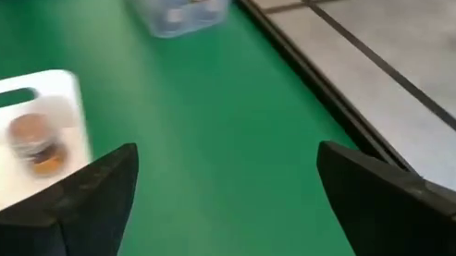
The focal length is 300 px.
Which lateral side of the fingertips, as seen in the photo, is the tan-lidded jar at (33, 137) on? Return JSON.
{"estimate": "left"}
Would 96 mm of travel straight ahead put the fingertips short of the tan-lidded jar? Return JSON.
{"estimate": true}
